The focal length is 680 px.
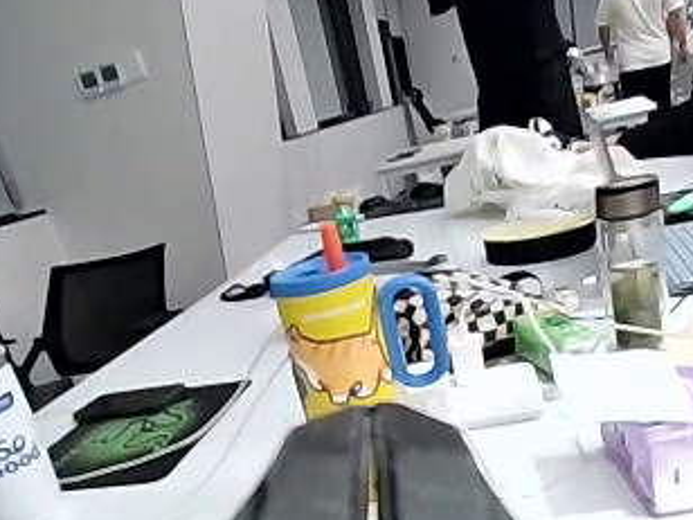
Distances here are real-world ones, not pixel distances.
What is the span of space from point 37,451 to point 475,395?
1.478ft

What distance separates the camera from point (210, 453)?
754 mm

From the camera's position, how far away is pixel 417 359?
0.620 meters

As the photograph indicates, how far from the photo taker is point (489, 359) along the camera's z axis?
0.779m

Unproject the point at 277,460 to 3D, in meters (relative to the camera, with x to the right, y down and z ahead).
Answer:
(-0.008, 0.023, 0.078)

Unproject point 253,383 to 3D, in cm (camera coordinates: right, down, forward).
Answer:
(-13.2, 17.3, 94.7)

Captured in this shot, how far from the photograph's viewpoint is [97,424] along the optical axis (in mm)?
933

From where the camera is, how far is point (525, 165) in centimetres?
161.0

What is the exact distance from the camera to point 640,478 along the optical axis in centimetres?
47.6

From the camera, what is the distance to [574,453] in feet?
1.871

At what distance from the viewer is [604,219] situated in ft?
2.365

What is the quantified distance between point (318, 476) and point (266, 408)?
0.799 m

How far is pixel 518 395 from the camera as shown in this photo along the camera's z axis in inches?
25.93

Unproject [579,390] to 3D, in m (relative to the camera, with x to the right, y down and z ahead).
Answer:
(0.176, 0.097, 0.503)
